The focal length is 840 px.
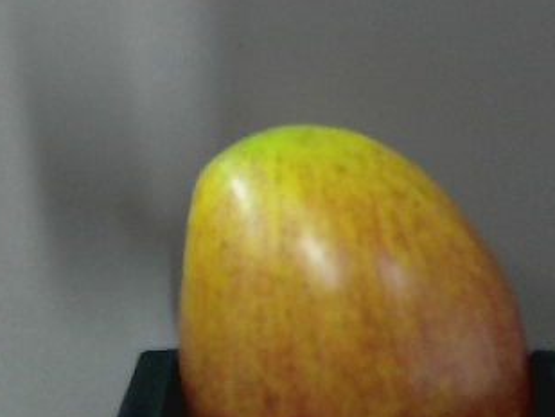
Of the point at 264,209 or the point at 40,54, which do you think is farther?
the point at 40,54

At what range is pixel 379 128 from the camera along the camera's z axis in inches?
6.66

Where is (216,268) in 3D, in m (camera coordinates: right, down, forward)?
(-0.010, 0.010, 0.142)

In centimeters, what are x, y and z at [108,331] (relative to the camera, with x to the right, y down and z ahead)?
(-3.6, 2.6, 18.5)

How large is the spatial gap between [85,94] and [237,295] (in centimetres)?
6.0

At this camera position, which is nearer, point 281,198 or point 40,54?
point 281,198

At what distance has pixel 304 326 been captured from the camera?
5.22 inches

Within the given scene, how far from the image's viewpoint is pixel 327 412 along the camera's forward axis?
0.429ft

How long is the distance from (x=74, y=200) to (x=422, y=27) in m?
0.080

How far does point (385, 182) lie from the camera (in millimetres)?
143

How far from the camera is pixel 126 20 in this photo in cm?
16.7

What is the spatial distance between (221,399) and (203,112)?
0.061 meters

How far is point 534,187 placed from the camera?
17.0 centimetres

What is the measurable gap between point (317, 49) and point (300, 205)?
0.137 ft

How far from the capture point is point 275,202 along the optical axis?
5.50 inches

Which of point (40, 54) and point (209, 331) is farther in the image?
point (40, 54)

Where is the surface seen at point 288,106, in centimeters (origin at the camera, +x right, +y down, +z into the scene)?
(0.2, -2.1, 16.9)

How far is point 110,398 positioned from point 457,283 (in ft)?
0.289

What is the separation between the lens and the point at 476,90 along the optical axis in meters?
0.165

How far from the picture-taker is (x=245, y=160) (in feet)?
0.482

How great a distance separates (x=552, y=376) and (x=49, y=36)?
114mm
